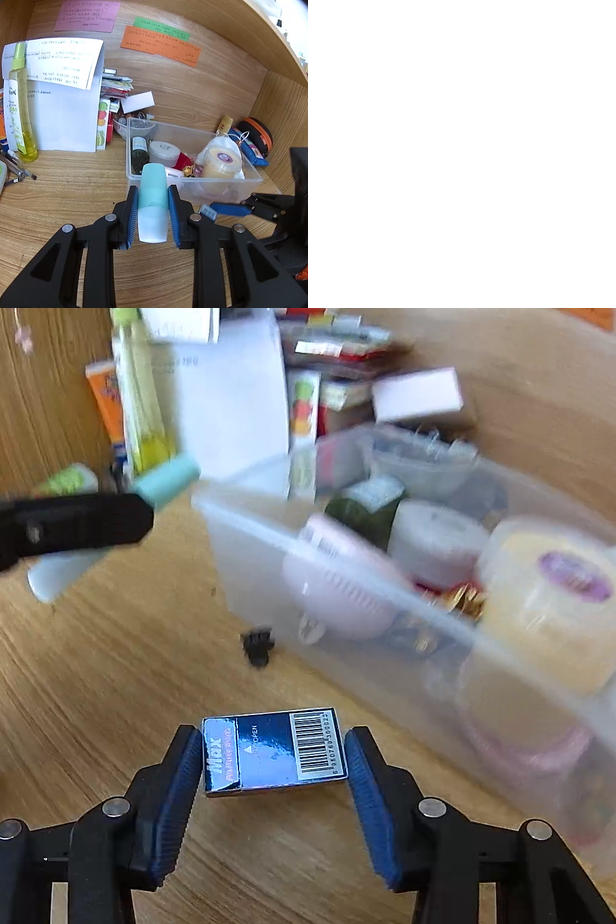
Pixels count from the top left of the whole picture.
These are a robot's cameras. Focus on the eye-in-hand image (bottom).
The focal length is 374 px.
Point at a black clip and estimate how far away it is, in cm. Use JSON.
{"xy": [257, 647], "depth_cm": 18.5}
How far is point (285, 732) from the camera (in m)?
0.120
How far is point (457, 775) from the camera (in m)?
0.141
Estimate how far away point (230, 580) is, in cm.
18.8
